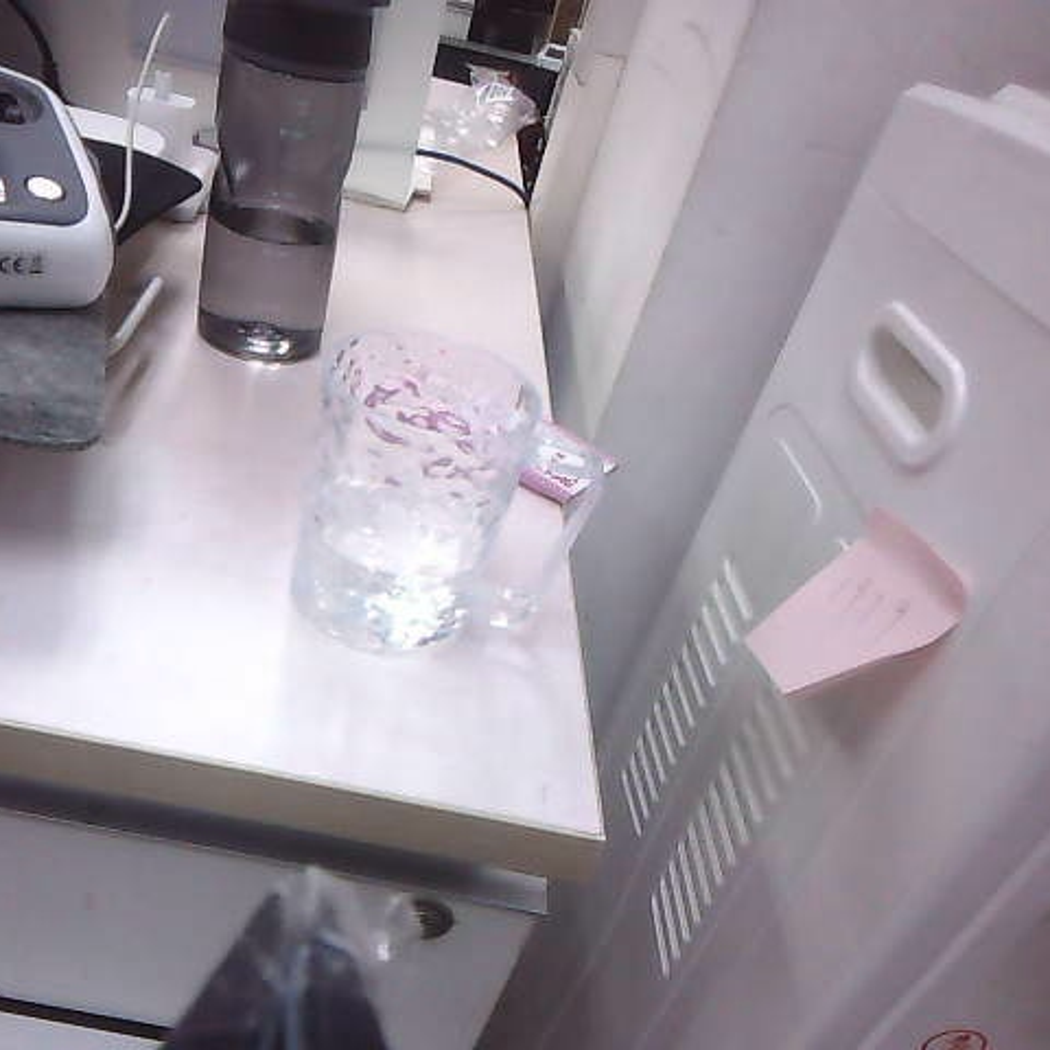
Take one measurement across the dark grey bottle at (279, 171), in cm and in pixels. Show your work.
Actual span ~ 6.1 cm
Edge pixels: (222, 160), (342, 184)
Span in pixels = sqrt((342 - 222)**2 + (184 - 160)**2) = 122 px
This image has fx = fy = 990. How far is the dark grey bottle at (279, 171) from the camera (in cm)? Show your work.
Distance = focal length * actual span / span in pixels = 990 * 6.1 / 122 = 49.5 cm
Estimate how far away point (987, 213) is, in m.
0.35
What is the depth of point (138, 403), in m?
0.48
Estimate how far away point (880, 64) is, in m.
0.46
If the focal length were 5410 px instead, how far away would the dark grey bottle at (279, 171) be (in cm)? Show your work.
Distance = focal length * actual span / span in pixels = 5410 * 6.1 / 122 = 270.5 cm
